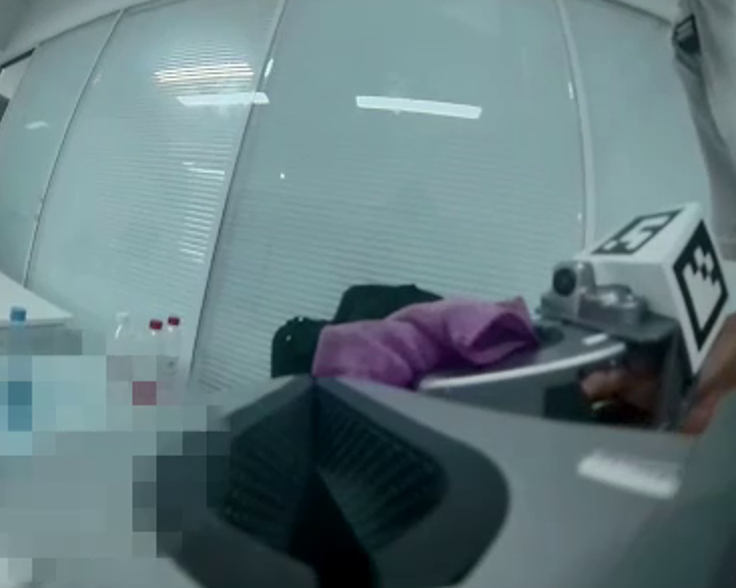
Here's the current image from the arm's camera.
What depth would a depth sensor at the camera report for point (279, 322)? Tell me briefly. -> It's roughly 88.0cm from the lens.
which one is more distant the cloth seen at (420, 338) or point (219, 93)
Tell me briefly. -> Point (219, 93) sits farther back.
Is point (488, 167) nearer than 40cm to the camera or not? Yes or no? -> no
